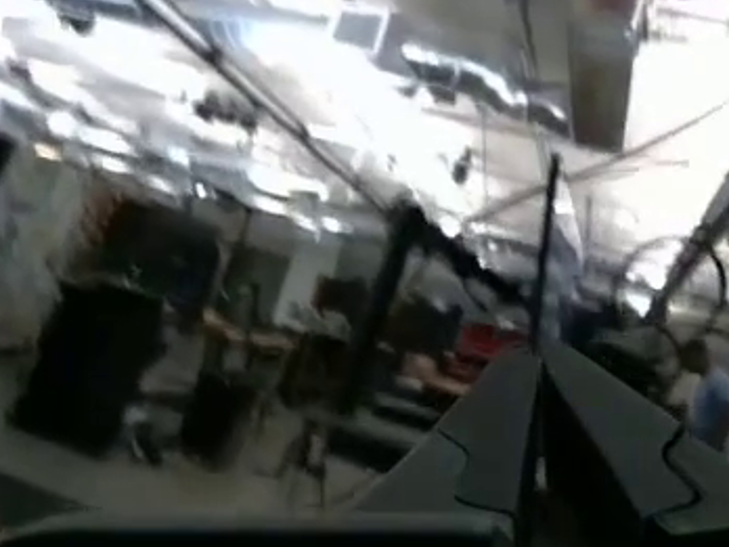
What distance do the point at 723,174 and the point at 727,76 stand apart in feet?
3.006

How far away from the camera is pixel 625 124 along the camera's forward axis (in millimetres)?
3643

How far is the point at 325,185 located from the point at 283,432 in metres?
1.988

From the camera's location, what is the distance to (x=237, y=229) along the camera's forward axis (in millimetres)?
5369

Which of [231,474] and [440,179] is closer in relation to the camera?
[231,474]

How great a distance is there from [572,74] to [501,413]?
3591mm

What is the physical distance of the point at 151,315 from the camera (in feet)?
14.581

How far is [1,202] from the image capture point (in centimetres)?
556.8

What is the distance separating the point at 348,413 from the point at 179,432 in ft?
12.775

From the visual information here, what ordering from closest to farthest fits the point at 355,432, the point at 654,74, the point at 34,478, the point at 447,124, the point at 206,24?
1. the point at 355,432
2. the point at 654,74
3. the point at 34,478
4. the point at 206,24
5. the point at 447,124

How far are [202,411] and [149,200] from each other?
166.9cm

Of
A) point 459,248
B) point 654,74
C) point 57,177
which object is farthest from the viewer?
point 57,177

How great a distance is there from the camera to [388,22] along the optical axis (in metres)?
3.686

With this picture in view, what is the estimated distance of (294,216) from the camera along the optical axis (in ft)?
17.648

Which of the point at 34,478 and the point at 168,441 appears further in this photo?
the point at 168,441

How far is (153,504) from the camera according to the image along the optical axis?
3.713 metres

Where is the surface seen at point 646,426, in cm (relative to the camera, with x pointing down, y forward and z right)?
(1.7, 7.1, 3.1)

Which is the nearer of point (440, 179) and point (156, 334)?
point (156, 334)

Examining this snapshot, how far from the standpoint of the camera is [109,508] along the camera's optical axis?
3.499 meters

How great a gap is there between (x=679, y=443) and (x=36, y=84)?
6.001m

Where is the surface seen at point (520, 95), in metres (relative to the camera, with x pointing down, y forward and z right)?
(-1.042, 3.854, 0.911)

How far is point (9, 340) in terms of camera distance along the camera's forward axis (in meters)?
5.869

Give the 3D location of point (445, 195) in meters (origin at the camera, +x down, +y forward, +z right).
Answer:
(-0.575, 5.001, 0.606)
